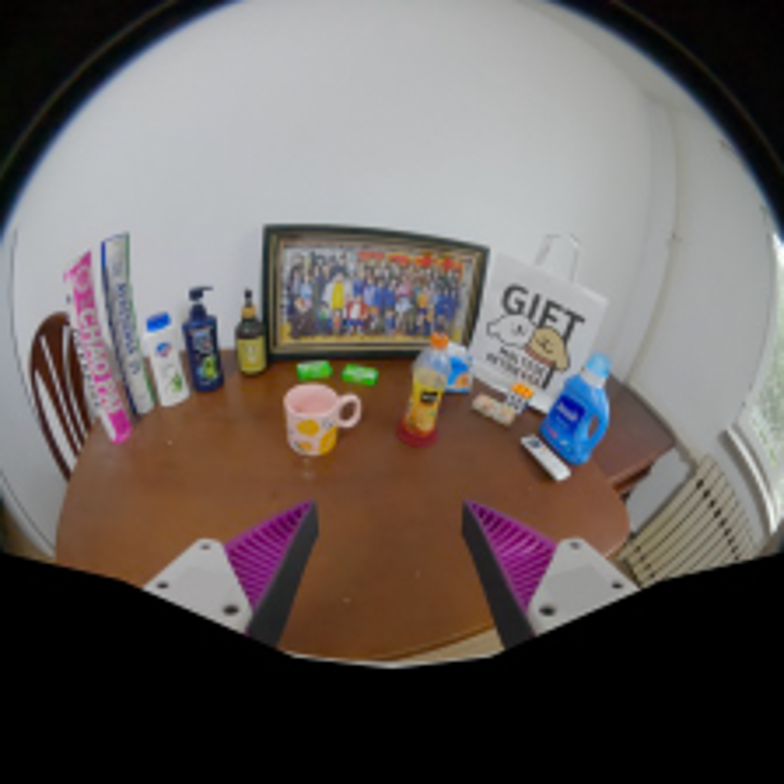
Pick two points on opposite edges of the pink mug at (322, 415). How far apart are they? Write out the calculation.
Physical span ≈ 12.0 cm
Opposite edges: (322, 386), (322, 453)
Span in pixels = 453 - 386 = 67 px
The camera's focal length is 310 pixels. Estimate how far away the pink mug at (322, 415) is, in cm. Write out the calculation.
Distance from the camera = focal length · physical span / span in pixels = 310 · 12.0 / 67 = 55.5 cm
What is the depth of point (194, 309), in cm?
52.1
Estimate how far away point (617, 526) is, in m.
0.46
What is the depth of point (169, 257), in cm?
58.1
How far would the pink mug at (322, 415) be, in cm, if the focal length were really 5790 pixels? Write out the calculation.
Distance from the camera = focal length · physical span / span in pixels = 5790 · 12.0 / 67 = 1037.0 cm
